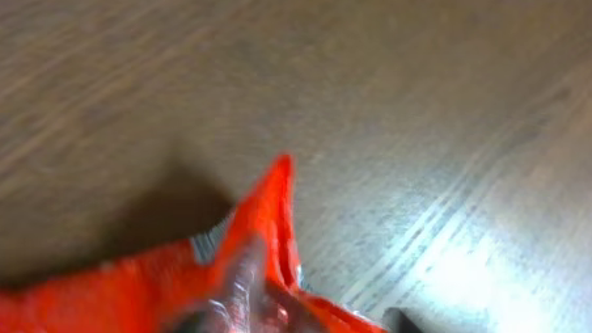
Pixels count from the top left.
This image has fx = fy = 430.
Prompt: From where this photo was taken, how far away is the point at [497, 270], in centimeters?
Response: around 26.7 centimeters

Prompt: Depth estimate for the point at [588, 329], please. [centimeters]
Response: around 29.5 centimeters

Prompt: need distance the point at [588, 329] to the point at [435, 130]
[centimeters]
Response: around 18.8 centimeters

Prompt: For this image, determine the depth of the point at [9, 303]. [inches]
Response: around 5.4 inches

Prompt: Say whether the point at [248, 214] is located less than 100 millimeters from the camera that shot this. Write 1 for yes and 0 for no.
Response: 0

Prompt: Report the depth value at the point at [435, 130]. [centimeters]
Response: around 26.3 centimeters

